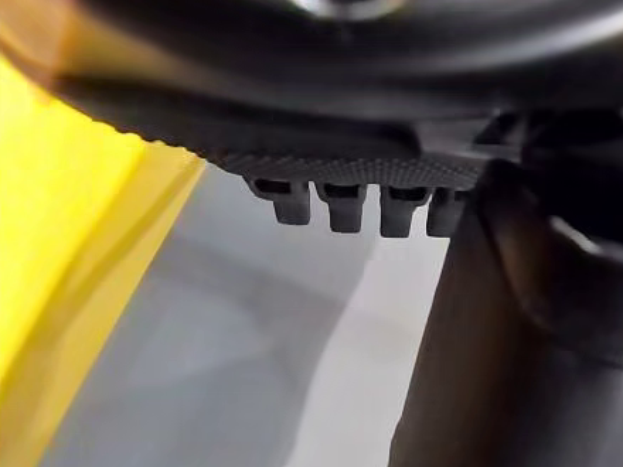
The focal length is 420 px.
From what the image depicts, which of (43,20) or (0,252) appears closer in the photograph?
(43,20)

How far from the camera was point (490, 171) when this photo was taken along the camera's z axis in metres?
0.06

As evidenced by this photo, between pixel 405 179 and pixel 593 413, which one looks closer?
pixel 593 413

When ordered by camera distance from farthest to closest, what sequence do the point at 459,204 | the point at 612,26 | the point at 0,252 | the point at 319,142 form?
the point at 0,252 > the point at 459,204 > the point at 319,142 > the point at 612,26

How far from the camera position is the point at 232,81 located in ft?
0.16

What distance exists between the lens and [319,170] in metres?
0.08

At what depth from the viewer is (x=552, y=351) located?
0.04m

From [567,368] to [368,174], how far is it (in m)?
0.05

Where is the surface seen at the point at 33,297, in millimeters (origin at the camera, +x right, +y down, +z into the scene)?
(-183, 44, 314)

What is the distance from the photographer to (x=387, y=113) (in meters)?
0.05

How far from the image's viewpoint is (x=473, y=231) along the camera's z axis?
0.170 feet

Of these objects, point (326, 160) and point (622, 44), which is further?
point (326, 160)

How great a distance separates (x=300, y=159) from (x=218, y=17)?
29 millimetres

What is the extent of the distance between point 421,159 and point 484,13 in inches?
1.03

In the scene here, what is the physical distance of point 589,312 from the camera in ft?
0.12

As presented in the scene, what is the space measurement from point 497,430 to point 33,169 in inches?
11.33

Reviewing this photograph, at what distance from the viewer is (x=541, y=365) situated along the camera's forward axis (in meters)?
0.04

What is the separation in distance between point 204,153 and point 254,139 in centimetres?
1.7

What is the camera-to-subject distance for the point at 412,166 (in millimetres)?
69

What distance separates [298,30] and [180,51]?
0.042 feet

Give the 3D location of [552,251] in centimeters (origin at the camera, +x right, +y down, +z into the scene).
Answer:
(2.4, 0.2, 4.0)

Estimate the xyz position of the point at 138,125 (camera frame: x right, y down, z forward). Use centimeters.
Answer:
(-2.3, -1.4, 6.3)

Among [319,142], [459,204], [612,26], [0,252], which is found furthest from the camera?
[0,252]
